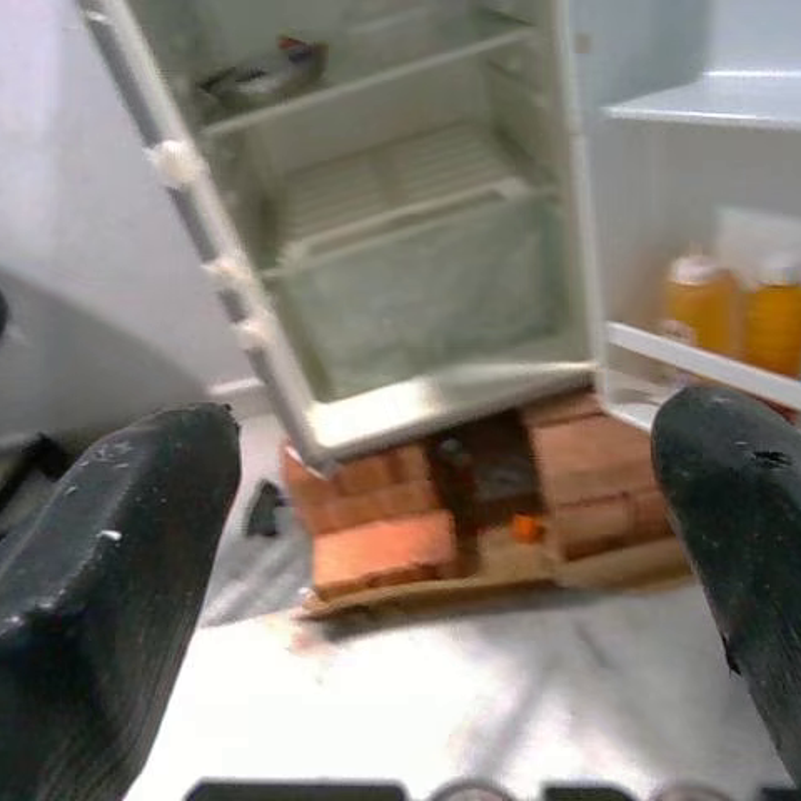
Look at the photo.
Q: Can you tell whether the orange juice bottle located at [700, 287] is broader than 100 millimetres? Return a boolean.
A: false
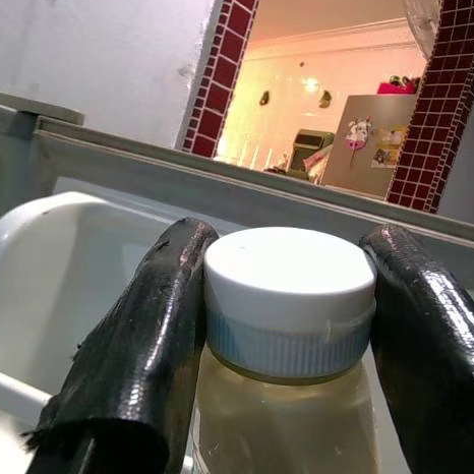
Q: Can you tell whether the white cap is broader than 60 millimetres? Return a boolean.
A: false
